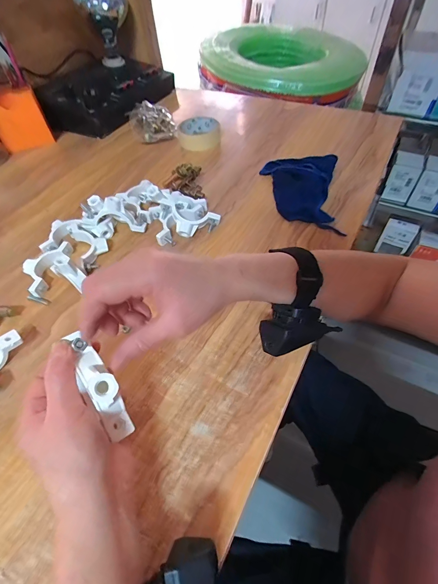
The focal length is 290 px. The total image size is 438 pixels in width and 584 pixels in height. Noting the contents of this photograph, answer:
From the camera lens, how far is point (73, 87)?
25.93 inches

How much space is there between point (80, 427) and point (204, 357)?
0.143 metres

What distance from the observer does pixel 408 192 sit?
2.502ft

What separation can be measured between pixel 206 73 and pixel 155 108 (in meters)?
0.385

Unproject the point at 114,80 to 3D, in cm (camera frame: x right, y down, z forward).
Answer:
(-27.9, -56.6, 78.3)

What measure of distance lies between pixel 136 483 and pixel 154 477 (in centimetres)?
1.4

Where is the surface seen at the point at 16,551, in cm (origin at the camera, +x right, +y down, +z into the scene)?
(-15.6, 19.9, 22.4)

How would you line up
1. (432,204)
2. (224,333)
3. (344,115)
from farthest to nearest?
(432,204) → (344,115) → (224,333)

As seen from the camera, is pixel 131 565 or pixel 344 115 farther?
pixel 344 115

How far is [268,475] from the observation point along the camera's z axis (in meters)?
0.927

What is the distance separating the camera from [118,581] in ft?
0.542

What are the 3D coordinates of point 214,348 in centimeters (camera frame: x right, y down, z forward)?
(-0.5, 6.2, 31.7)

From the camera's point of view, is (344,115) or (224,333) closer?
(224,333)

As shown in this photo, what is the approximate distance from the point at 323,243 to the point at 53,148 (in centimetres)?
60.4

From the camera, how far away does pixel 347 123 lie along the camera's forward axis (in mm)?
626

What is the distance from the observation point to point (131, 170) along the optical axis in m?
0.567

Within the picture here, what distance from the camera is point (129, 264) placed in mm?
200

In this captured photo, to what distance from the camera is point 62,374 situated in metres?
0.201

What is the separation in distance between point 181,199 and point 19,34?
59.4 cm

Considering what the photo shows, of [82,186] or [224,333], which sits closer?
[224,333]

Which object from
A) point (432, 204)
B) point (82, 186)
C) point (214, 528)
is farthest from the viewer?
point (432, 204)

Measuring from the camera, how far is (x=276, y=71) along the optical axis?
82.0cm

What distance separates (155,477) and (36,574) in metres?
0.100
